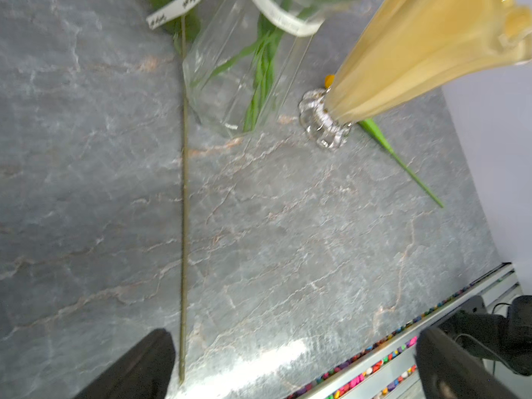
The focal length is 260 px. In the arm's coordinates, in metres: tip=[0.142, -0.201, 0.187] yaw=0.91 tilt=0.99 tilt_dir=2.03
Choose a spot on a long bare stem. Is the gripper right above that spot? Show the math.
Long bare stem: at (186, 209)
Spot straight below the gripper: (185, 321)
Offset right in the picture: about -0.014 m
Offset up in the picture: about 0.094 m
Picture right, in the arm's axes = (cos(yaw), sin(yaw)) = (cos(0.91), sin(0.91)) = (0.614, 0.790)
Picture up, in the arm's axes = (-sin(yaw), cos(yaw)) = (-0.790, 0.614)
Move = offset right * picture right + offset up * picture up = -0.014 * (0.614, 0.790) + 0.094 * (-0.790, 0.614) = (-0.083, 0.047) m
New position = tip + move = (0.142, -0.201) + (-0.083, 0.047) = (0.059, -0.154) m
Distance to move = sqrt((-0.083)^2 + 0.047^2) = 0.095 m
Lined up (within 0.02 m)? 0.095 >= 0.02, so no
